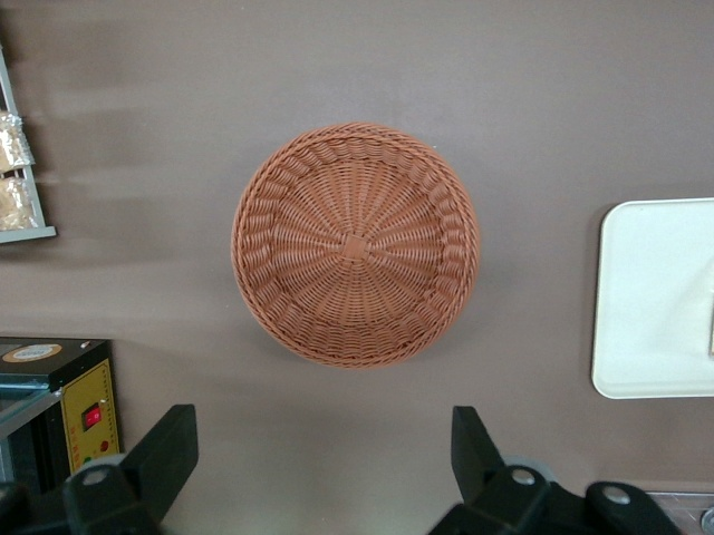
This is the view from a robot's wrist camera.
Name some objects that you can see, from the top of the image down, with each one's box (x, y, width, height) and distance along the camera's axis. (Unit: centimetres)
1. light blue rack: [0, 46, 56, 198]; 53.7 cm
2. round wicker basket: [232, 123, 248, 245]; 55.2 cm
3. clear plastic packet: [0, 176, 38, 55]; 53.6 cm
4. white tray: [592, 198, 122, 201]; 56.3 cm
5. black and yellow machine: [0, 338, 122, 156]; 49.9 cm

